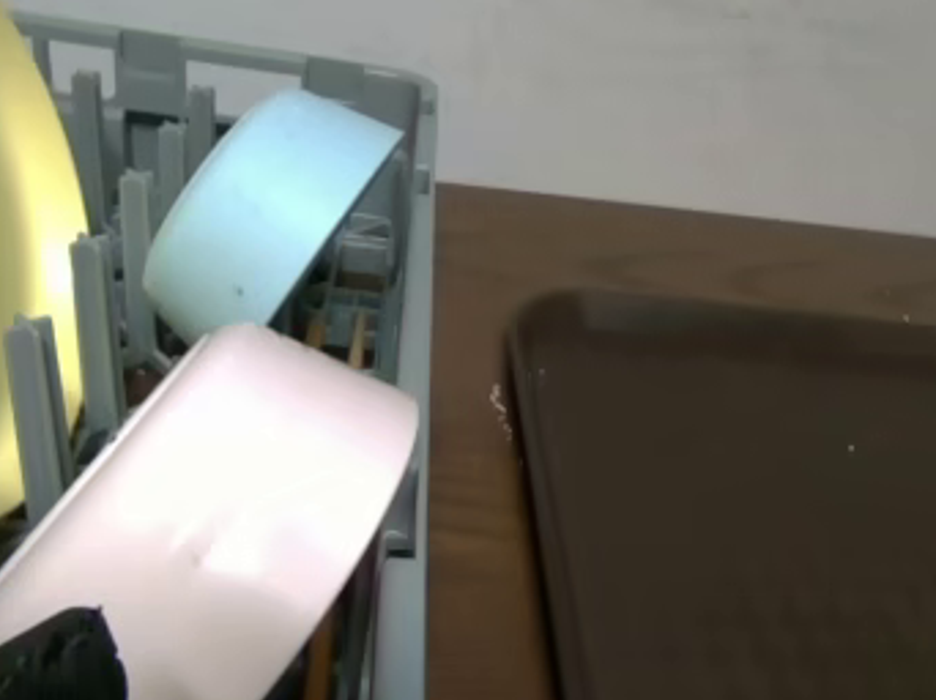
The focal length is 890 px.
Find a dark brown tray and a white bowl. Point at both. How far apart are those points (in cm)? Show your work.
Dark brown tray: pixel (811, 474), depth: about 39.7 cm
White bowl: pixel (209, 529), depth: about 16.4 cm
Difference in the image plane: about 18.8 cm
Depth difference = 39.7 - 16.4 = 23.3 cm
Total distance = sqrt(difference in the image plane^2 + depth difference^2) = sqrt(18.8^2 + 23.3^2) = 29.9 cm
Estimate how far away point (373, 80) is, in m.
0.471
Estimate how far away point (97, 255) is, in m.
0.290
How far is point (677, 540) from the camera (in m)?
0.345
